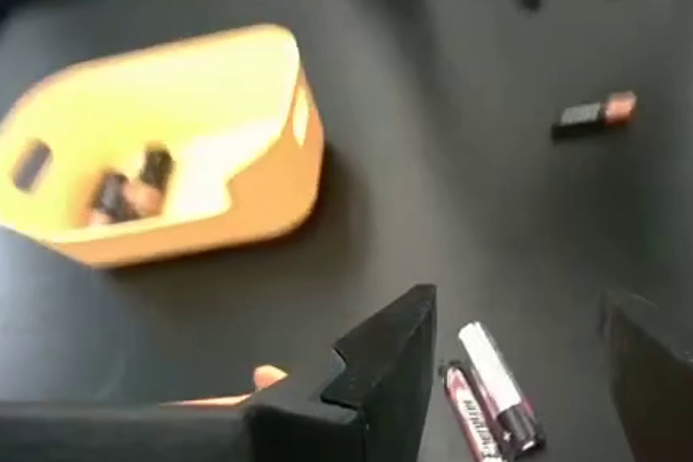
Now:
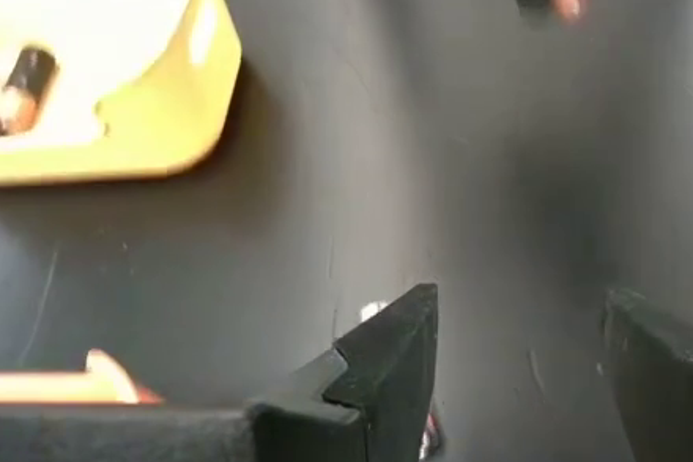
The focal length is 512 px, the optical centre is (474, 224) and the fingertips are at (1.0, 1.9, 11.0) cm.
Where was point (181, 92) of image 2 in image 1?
[291, 166]
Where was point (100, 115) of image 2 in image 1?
[231, 189]
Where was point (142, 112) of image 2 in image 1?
[265, 183]
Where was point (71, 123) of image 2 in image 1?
[198, 203]
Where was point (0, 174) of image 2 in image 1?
[140, 250]
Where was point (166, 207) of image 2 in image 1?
[273, 267]
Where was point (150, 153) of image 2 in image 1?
[267, 219]
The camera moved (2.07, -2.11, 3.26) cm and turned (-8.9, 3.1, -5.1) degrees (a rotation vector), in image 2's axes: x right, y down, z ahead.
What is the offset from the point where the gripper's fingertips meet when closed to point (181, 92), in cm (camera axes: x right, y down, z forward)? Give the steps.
Match in image 1: (291, 166)
Lens distortion: small
With the camera's turn undone = (291, 166) rotated by (8.9, -3.1, 5.1) degrees = (262, 63)
Shift in x = 262 - 181 = 81 px
Pixels from centre = 262 - 474 = -212 px
Depth = (focal length * move right - pixels from centre * move ahead) / shift = (512 * 2.07 - (-212) * 3.26) / 81 = (1059.84 - (-691.12)) / 81 = 1750.96 / 81 = 21.6 cm
Right of the camera = (x - centre x) * depth / focal length = (181 - 474) * 21.6 / 512 = -12.4 cm
Down from the camera = (y - centre y) * depth / focal length = (92 - 224) * 21.6 / 512 = -5.6 cm
From the fingertips = (right, down, depth) - fingertips = (-12.4, -5.6, 21.6) - (1.0, 1.9, 11.0) = (-13.4, -7.5, 10.6) cm
Would the fingertips close on that exact spot? no
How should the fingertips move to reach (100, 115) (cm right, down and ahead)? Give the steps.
Match in image 1: (231, 189)
Lens distortion: small
With the camera's turn undone = (231, 189) rotated by (8.9, -3.1, 5.1) degrees = (197, 81)
Shift in x = 197 - 100 = 97 px
Pixels from centre = 197 - 474 = -277 px
Depth = (focal length * move right - pixels from centre * move ahead) / shift = (512 * 2.07 - (-277) * 3.26) / 97 = (1059.84 - (-903.02)) / 97 = 1962.86 / 97 = 20.2 cm
Right of the camera ≈ -15.0 cm
Down from the camera ≈ -4.3 cm
From the fingertips = (right, down, depth) - fingertips = (-15.0, -4.3, 20.2) - (1.0, 1.9, 11.0) = (-16.0, -6.2, 9.2) cm
Would the fingertips close on that exact spot? no
